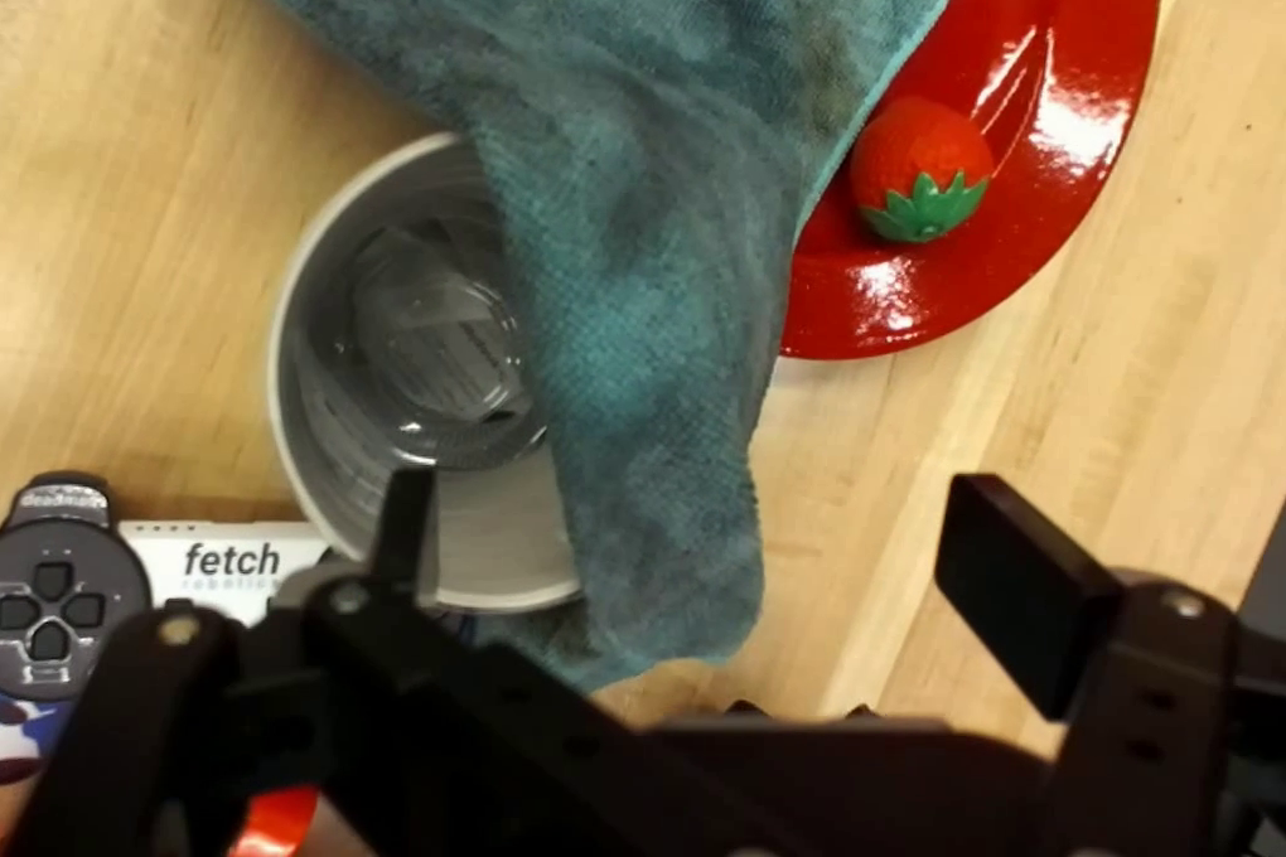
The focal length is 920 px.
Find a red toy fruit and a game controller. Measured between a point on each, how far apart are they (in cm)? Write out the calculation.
Red toy fruit: at (922, 155), depth ≈ 30.0 cm
Game controller: at (71, 571), depth ≈ 24.2 cm
Offset in the image plane ≈ 27.7 cm
Depth offset = 30.0 - 24.2 = 5.8 cm
Straight-line distance = √(offset in the image plane² + depth offset²) = √(27.7² + 5.8²) = 28.3 cm
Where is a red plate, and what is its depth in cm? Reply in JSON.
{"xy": [1029, 58], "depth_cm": 33.5}
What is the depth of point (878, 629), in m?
0.368
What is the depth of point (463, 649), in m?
0.097
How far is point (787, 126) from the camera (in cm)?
27.0
